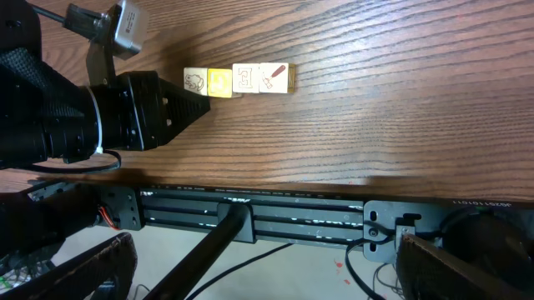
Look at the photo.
Input: how far r the fingers from the hammer block at pixel 277,72
A. 4.0 inches
B. 8.3 inches
Output: B
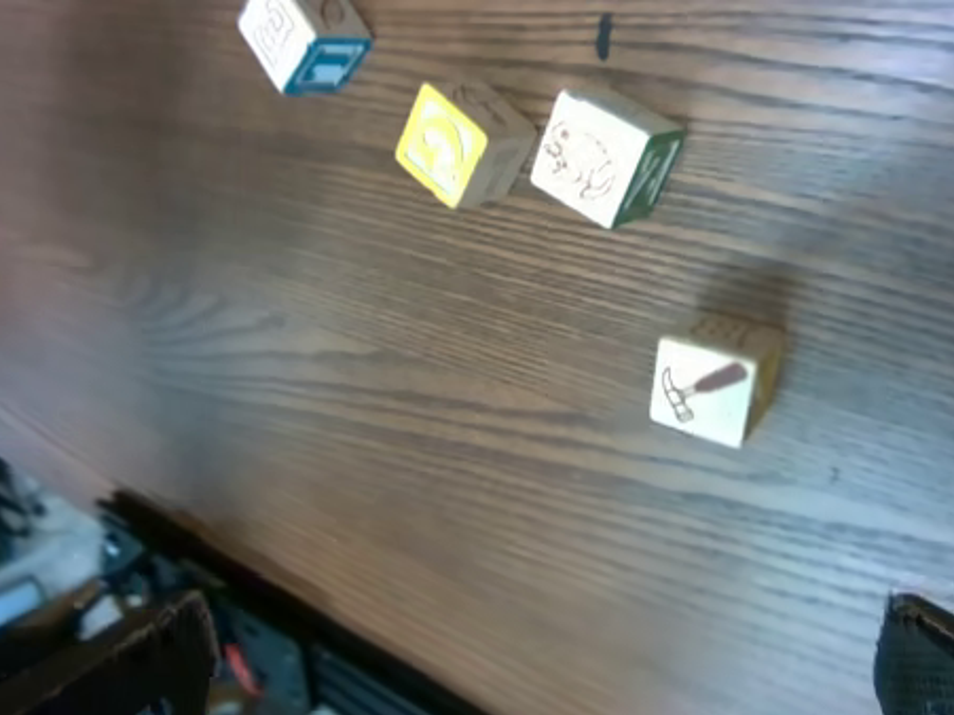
Input: how far r the fingers from the yellow-faced block at pixel 466,144
A. 4.6 inches
B. 6.5 inches
Output: B
